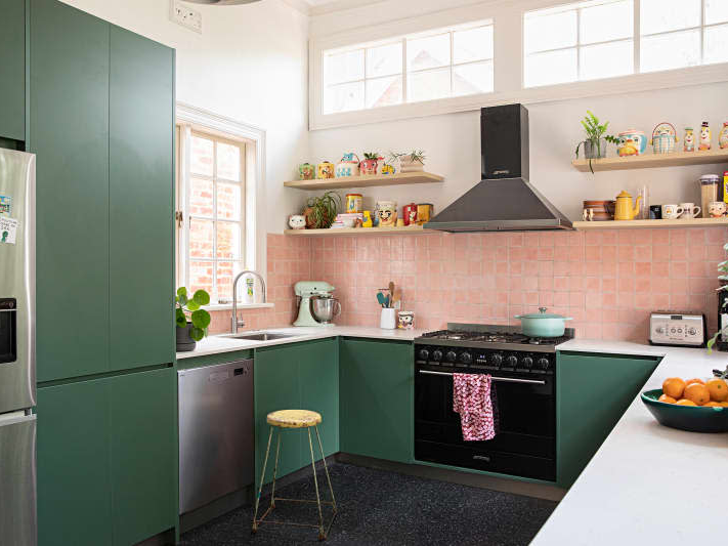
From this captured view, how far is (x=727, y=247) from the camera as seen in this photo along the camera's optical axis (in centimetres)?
159

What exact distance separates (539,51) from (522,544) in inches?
120

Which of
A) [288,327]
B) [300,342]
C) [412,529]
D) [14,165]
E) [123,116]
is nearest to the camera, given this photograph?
[14,165]

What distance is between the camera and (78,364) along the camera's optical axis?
2478 millimetres

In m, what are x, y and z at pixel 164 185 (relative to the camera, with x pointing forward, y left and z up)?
(2.89, 0.91, 0.40)

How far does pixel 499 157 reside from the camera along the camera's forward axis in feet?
13.3

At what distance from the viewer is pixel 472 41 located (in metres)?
4.52

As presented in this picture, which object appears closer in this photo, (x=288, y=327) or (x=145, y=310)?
(x=145, y=310)

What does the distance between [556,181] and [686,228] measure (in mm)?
812

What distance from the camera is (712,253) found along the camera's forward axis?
3761 mm

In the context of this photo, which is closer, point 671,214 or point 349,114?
point 671,214

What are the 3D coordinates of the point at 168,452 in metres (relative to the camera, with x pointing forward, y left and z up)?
(2.91, 0.90, -0.82)

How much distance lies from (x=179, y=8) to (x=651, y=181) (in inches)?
118

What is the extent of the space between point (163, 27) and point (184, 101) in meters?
0.42

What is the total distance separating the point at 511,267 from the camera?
170 inches

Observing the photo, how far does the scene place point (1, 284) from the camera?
7.13 feet

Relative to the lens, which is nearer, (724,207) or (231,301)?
(724,207)

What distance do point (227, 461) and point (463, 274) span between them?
6.78 ft

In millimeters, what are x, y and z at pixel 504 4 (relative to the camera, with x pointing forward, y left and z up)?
(4301, -940, 1799)

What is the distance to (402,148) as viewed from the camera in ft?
15.4

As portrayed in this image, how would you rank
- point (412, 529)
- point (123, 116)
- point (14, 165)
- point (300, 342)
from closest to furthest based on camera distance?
point (14, 165)
point (123, 116)
point (412, 529)
point (300, 342)

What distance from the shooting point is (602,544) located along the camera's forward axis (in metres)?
1.06

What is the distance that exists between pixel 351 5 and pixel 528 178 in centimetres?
193
